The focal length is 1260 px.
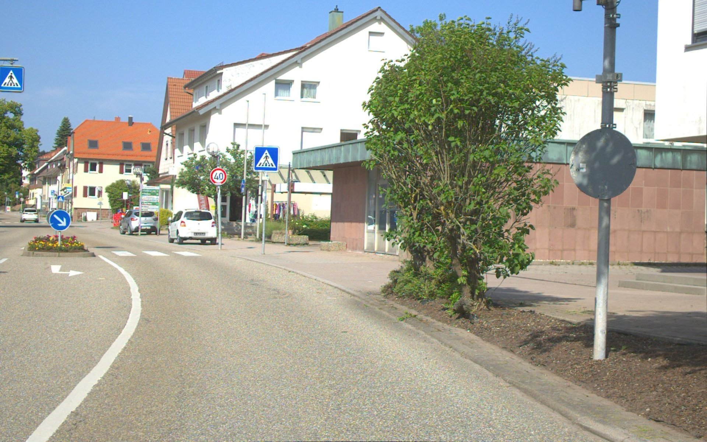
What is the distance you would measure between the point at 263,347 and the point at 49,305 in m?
5.87

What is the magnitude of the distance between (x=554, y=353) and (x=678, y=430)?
3.82 metres

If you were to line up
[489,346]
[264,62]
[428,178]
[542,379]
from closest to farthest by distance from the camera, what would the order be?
1. [542,379]
2. [489,346]
3. [428,178]
4. [264,62]

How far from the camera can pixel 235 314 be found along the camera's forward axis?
1699cm

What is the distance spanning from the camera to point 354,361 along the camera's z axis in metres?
12.0

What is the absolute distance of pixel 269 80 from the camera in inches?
2691

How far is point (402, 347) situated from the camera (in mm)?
13334

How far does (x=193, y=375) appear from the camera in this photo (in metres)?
10.9

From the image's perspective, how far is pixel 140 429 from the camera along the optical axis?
838cm

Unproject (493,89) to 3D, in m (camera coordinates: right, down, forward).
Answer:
(1.65, -1.46, 14.56)

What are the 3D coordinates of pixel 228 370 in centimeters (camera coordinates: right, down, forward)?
(-109, 136, 1121)

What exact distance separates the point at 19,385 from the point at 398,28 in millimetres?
61629

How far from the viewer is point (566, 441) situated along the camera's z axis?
815 centimetres

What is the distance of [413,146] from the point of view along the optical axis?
16908 mm

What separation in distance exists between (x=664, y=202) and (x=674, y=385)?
2714 cm

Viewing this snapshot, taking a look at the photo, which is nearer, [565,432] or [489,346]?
[565,432]

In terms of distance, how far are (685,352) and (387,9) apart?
59983 mm

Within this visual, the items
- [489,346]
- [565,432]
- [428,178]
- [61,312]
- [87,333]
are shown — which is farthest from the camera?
[428,178]

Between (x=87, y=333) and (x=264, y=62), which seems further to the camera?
(x=264, y=62)

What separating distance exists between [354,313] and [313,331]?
2.58m

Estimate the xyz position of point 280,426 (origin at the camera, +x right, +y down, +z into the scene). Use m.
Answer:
(-0.48, 1.39, 8.44)

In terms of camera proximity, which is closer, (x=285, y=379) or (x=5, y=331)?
(x=285, y=379)

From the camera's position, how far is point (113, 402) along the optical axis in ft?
30.6
